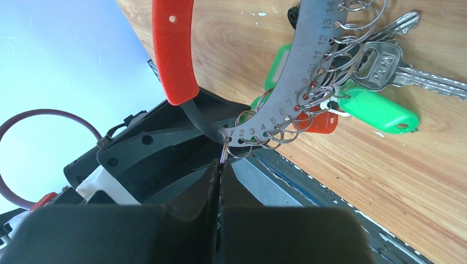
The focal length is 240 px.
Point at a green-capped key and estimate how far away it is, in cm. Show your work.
Position in the image: (360, 102)
Endpoints: (340, 91), (413, 129)
Size in pixels = sqrt((413 - 340)**2 + (129 - 91)**2) = 82 px
Physical size ~ 4.8 cm
Depth = focal length * physical size / size in pixels = 240 * 4.8 / 82 = 14.0 cm
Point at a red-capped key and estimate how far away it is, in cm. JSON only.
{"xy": [321, 128], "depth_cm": 17.0}
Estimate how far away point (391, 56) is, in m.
0.114
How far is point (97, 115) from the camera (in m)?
0.710
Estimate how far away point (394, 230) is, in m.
0.235
